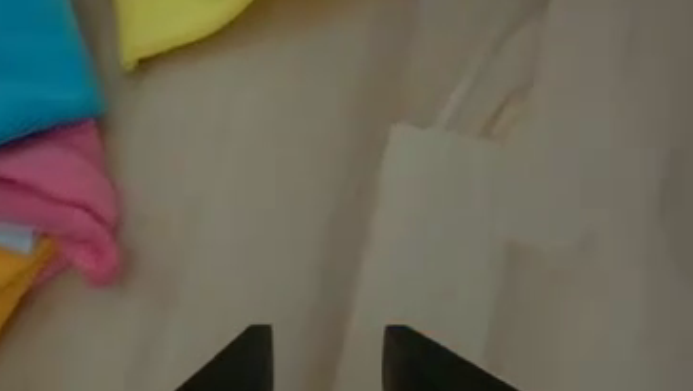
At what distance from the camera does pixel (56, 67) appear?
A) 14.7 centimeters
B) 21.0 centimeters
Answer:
B
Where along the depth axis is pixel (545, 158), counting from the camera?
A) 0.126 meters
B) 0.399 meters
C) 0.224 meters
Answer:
C
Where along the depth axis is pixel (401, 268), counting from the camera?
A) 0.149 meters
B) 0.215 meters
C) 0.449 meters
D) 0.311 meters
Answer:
B
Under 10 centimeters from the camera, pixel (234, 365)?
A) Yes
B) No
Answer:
A
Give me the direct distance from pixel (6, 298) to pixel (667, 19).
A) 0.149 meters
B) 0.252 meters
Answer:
B
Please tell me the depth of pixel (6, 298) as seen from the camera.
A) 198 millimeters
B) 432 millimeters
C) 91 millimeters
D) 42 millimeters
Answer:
A
